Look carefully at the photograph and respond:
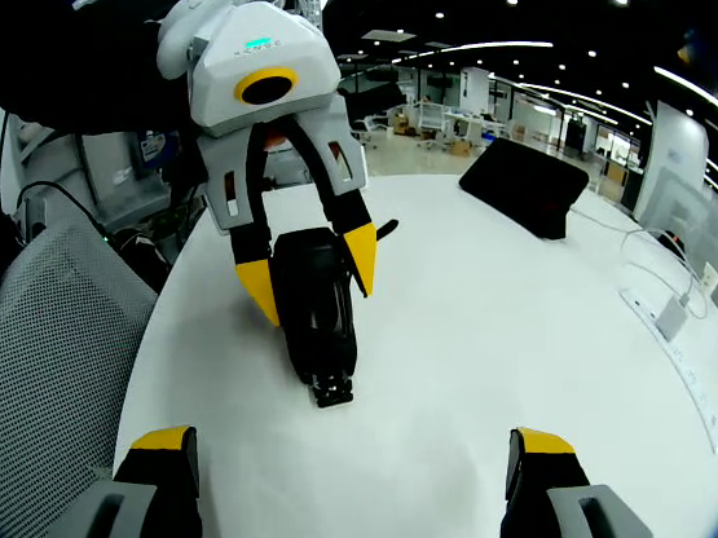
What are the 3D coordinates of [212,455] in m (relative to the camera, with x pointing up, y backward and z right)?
(-0.118, -0.127, -0.095)

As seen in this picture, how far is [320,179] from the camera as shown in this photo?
163 millimetres

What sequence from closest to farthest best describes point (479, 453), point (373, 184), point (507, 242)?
1. point (479, 453)
2. point (507, 242)
3. point (373, 184)

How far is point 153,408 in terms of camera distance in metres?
0.149

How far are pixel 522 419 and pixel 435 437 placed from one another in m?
0.066

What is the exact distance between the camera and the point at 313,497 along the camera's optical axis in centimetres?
11.3

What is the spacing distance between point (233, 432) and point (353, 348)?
0.100m

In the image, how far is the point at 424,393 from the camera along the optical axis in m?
0.168

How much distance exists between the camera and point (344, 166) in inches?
6.36

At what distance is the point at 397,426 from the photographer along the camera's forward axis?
150 mm

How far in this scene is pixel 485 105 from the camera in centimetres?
438.7

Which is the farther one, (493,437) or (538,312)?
(538,312)

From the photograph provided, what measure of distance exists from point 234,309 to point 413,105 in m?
4.762

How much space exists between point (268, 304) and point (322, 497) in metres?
0.123

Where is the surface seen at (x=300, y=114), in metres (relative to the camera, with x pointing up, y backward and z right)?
(0.093, -0.143, -0.034)

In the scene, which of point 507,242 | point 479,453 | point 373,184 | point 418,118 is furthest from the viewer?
point 418,118

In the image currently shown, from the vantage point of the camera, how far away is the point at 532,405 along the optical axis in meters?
0.150

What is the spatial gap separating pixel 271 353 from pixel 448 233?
256 mm

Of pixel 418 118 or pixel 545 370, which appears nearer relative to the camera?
pixel 545 370

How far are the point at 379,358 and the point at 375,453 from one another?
71mm

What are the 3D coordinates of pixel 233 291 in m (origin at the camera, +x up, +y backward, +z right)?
(-0.021, -0.259, -0.128)

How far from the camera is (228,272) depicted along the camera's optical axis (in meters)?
0.287
